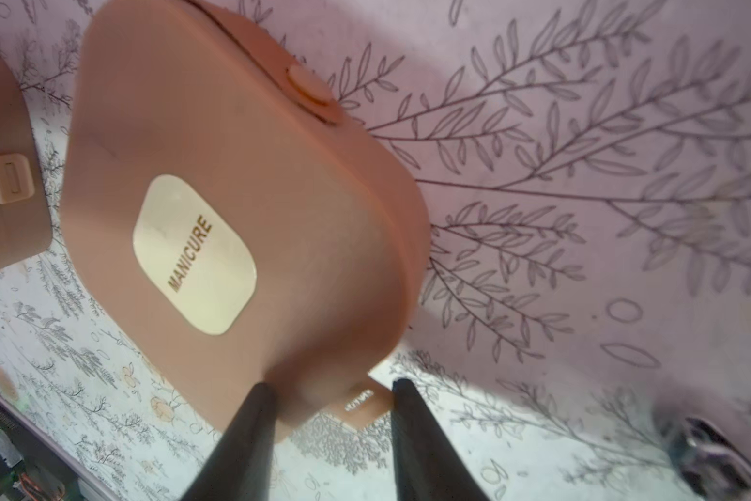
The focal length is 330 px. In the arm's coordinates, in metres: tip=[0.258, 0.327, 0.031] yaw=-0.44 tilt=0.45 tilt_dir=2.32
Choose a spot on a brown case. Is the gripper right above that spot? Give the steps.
Brown case: pixel (218, 148)
Where the gripper would land: (333, 404)
Gap right in the picture: about -0.027 m
Gap up in the picture: about 0.068 m
Picture right, in the arm's axes = (cos(yaw), sin(yaw)) = (cos(-0.44), sin(-0.44)) = (0.905, -0.426)
Picture up, in the arm's axes = (-sin(yaw), cos(yaw)) = (0.426, 0.905)
Move = gap right * picture right + gap up * picture up = -0.027 * (0.905, -0.426) + 0.068 * (0.426, 0.905) = (0.005, 0.073) m
New position = tip + move = (0.258, 0.327) + (0.005, 0.073) = (0.263, 0.400) m
Distance to move = sqrt(0.005^2 + 0.073^2) = 0.073 m
Lined up (within 0.02 m)? 0.073 >= 0.02, so no
